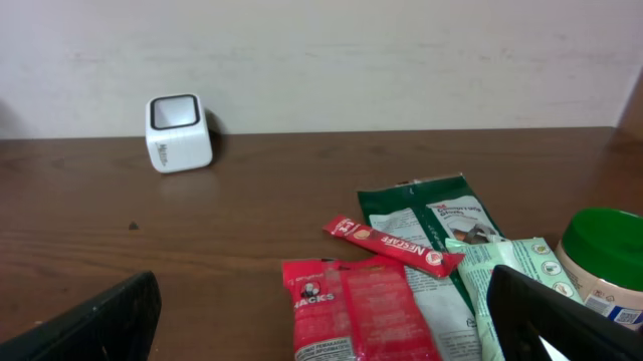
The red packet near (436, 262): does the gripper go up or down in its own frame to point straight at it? down
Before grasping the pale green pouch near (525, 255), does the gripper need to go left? no
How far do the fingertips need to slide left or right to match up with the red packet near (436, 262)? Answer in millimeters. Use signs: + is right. 103
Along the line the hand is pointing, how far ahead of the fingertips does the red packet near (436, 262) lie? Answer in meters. 0.159
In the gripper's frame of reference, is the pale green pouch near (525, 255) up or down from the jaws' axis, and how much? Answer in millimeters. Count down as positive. 98
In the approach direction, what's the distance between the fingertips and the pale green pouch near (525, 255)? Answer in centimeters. 14.7
